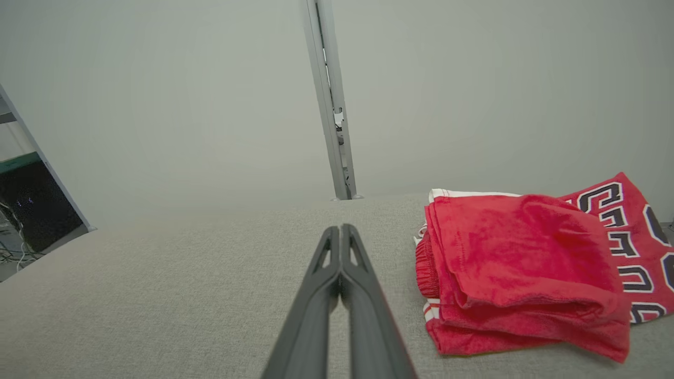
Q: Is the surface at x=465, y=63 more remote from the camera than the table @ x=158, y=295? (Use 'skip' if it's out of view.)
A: Yes
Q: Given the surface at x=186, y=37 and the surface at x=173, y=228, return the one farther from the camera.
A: surface at x=186, y=37
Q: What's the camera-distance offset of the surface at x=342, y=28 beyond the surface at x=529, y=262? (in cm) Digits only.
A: 40.6
